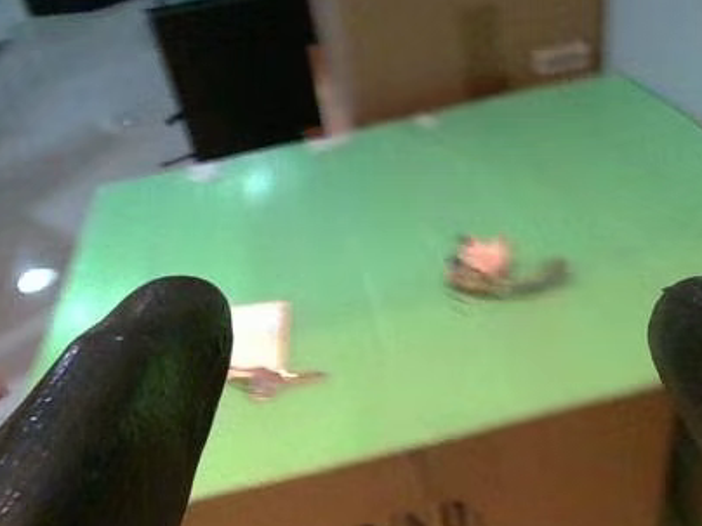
<question>For this photo, is pixel (638, 19) or the keys at (501, 273) closer to the camera?</question>
<answer>the keys at (501, 273)</answer>
<question>For this photo, is pixel (615, 65) or the white card at (254, 334) closer to the camera?</question>
<answer>the white card at (254, 334)</answer>
<question>For this photo, is the green table at (355, 263) or pixel (188, 176) closer to the camera?</question>
<answer>the green table at (355, 263)</answer>
<question>For this photo, is pixel (92, 261) or pixel (600, 403) closer to the camera?</question>
<answer>pixel (600, 403)</answer>
<question>For this photo, is pixel (350, 460) or pixel (254, 302) closer to the camera?</question>
<answer>pixel (350, 460)</answer>
<question>The keys at (501, 273) and the white card at (254, 334): distance in inches? Roughly is fine.</question>
<answer>8 inches</answer>
<question>So how far is the green table at (355, 263) from pixel (254, 302) in inches? Roughly is fine.</question>
<answer>4 inches</answer>
